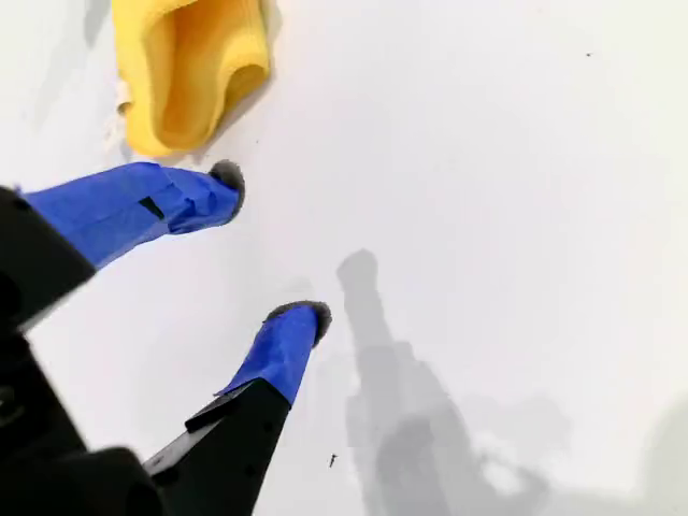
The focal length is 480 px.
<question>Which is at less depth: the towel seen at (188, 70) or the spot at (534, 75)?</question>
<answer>spot at (534, 75)</answer>
